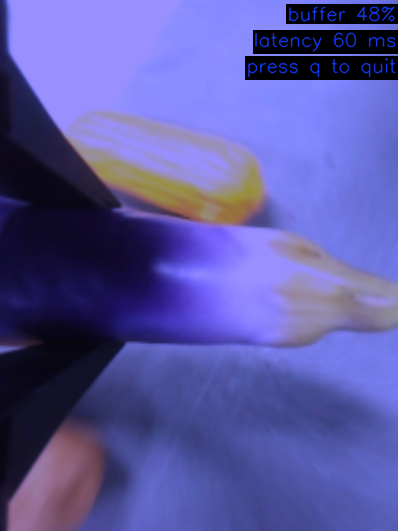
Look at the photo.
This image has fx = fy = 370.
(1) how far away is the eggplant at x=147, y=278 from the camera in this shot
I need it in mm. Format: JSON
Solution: {"result_mm": 86}
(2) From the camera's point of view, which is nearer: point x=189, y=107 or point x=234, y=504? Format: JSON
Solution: {"result": "point x=234, y=504"}
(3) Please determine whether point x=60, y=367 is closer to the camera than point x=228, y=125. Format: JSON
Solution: {"result": true}
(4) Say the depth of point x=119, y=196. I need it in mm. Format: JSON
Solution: {"result_mm": 236}
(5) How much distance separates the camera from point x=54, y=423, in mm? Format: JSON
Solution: {"result_mm": 79}
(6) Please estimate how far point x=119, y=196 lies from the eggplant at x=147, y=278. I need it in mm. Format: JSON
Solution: {"result_mm": 163}
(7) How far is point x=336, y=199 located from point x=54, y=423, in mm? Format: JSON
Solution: {"result_mm": 195}
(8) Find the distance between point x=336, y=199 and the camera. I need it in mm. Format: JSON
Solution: {"result_mm": 221}
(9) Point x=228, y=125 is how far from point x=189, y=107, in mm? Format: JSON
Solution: {"result_mm": 30}
